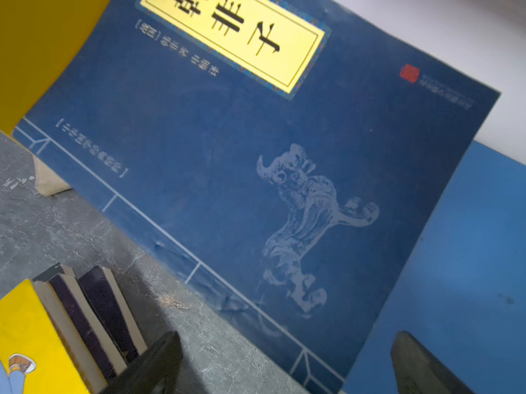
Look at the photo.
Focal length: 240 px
**Question:** Would turning the camera left swing it away from or toward the yellow book near (x=11, y=384)? Format: JSON
**Answer:** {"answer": "toward"}

**Question:** Which direction, left or right as seen in the image, should the navy book near (x=261, y=133) be nudged to get it closer to the yellow book near (x=11, y=384)? Format: JSON
**Answer:** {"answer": "left"}

